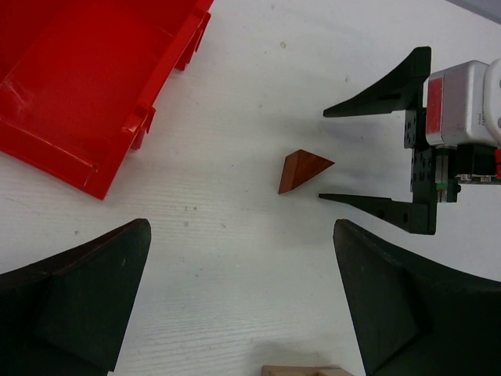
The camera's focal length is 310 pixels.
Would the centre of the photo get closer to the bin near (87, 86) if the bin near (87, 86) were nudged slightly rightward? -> yes
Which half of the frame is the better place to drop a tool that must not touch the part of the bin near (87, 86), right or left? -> right
